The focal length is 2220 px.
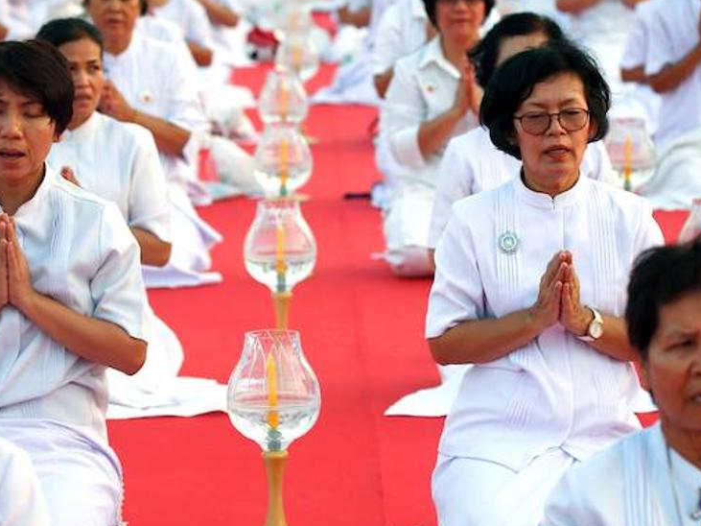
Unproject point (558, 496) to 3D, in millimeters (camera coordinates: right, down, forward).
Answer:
(294, 330, 3157)

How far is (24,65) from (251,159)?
507 cm

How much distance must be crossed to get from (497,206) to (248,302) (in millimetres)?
2969

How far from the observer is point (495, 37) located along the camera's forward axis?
5.69 metres

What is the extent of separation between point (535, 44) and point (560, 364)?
118cm

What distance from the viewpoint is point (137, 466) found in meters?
5.58

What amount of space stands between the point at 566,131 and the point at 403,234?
10.7 feet

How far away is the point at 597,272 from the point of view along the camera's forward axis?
14.9 feet

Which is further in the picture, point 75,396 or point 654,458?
point 75,396

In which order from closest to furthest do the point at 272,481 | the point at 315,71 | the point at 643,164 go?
the point at 272,481
the point at 643,164
the point at 315,71

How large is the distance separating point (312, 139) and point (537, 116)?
21.1ft

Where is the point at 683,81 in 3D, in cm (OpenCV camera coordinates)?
(136, -75, 913)

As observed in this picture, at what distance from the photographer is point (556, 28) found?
5674 mm

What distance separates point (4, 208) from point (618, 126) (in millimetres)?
3112

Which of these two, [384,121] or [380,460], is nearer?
[380,460]

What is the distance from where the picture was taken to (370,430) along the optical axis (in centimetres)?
588

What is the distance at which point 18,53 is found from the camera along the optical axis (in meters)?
4.45

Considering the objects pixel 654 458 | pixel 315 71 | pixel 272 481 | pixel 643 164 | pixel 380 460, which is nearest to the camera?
pixel 654 458

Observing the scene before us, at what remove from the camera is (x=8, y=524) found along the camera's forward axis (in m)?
3.11

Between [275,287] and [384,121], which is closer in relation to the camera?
[275,287]

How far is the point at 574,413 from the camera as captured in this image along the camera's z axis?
15.0ft

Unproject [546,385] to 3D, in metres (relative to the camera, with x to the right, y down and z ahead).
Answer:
(0.40, 0.25, 4.54)

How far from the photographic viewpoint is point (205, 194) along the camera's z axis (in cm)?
928
